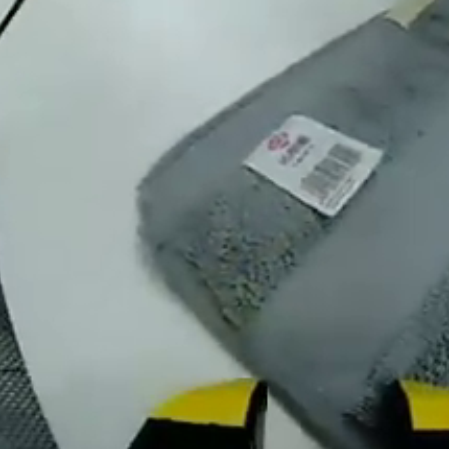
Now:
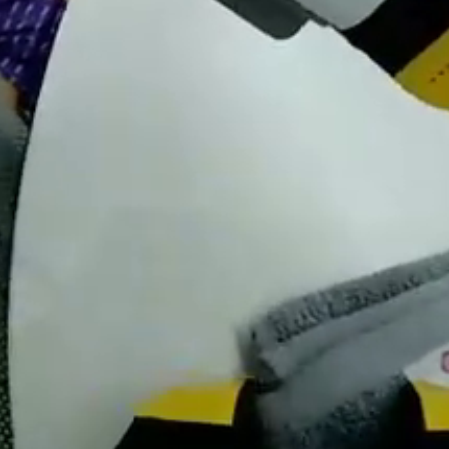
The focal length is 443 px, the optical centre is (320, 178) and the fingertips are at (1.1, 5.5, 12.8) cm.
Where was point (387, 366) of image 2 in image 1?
[226, 164]
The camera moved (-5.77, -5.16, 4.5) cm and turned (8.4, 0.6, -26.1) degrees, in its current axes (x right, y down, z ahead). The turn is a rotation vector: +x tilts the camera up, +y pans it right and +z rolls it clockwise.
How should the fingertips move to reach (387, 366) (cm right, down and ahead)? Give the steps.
Match in image 1: (226, 164)
Lens distortion: too large to triangulate
Estimated depth ≈ 11.9 cm
Right of the camera ≈ 1.9 cm
Down from the camera ≈ 5.4 cm
Offset = (right, down, depth) − fingertips = (1.9, 5.4, 11.9) − (1.1, 5.5, 12.8) = (0.8, -0.1, -0.9) cm
If I closed now, would that point be between the fingertips? yes
